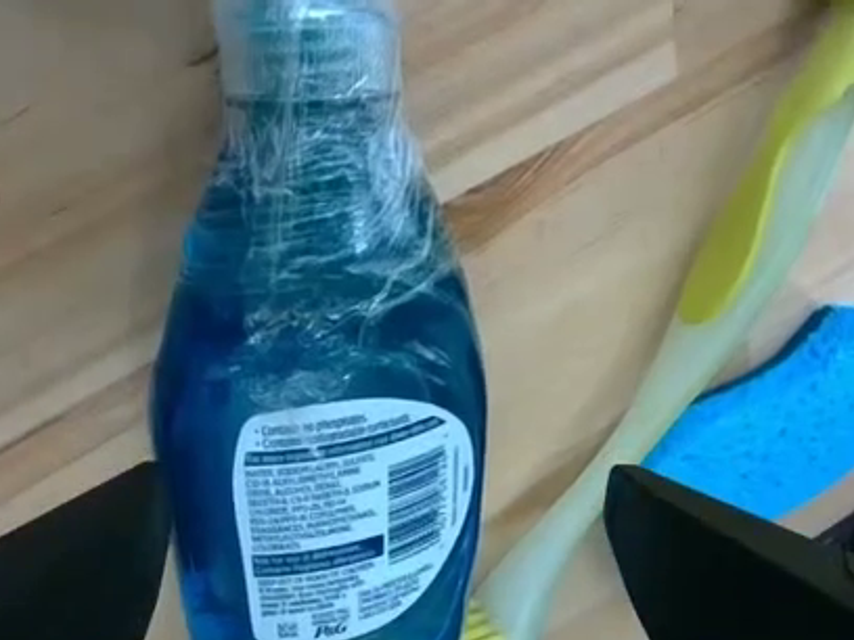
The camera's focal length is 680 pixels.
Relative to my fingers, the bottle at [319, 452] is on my left.
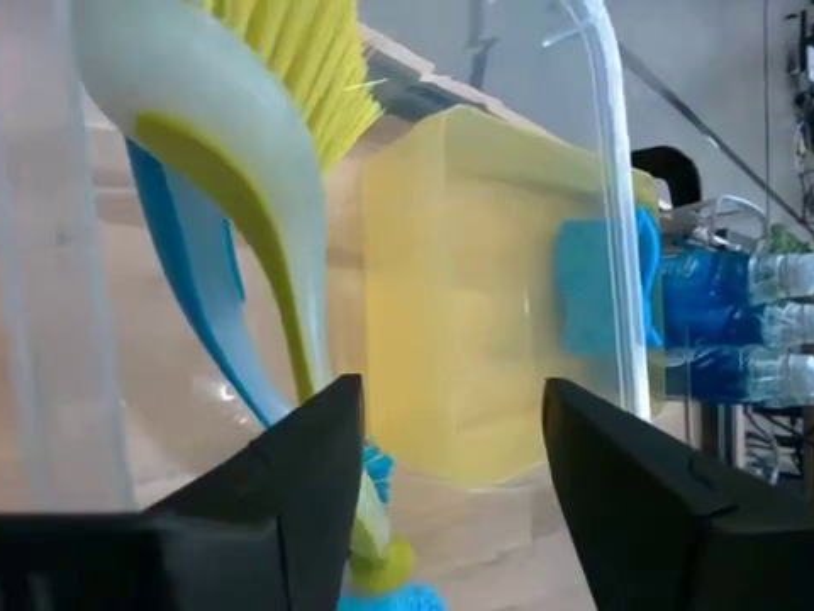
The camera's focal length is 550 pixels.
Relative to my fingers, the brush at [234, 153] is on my left.
